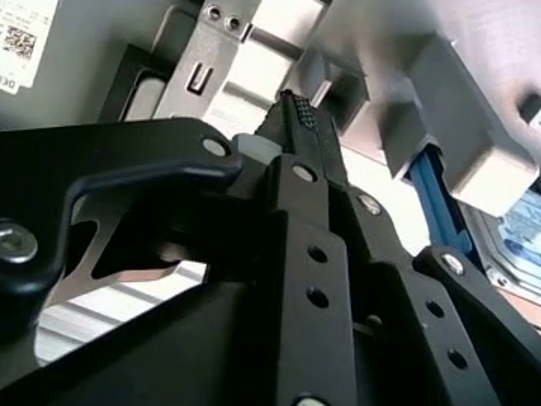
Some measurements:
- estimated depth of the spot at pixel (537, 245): 31.5 cm.
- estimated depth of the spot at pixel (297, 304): 8.1 cm.
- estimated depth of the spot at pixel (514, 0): 34.1 cm.
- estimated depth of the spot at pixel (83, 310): 47.9 cm.
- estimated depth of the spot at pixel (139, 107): 20.4 cm.
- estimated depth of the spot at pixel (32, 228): 7.7 cm.
